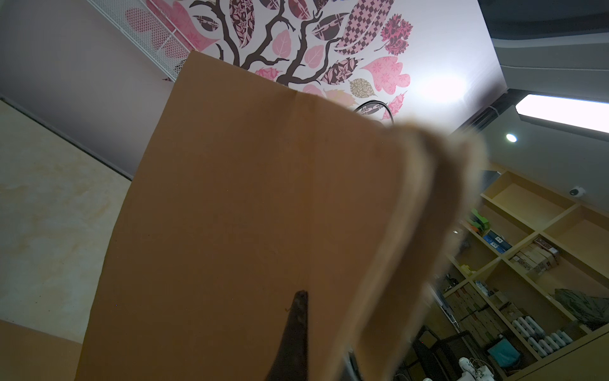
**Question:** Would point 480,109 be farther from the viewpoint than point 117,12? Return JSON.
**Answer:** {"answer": true}

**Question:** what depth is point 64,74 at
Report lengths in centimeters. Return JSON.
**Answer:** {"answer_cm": 49.1}

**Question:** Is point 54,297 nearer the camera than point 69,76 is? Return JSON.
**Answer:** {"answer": true}

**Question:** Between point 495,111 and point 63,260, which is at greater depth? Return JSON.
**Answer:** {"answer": "point 495,111"}

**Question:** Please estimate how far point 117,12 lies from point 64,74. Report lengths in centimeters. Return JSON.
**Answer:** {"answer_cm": 19.0}

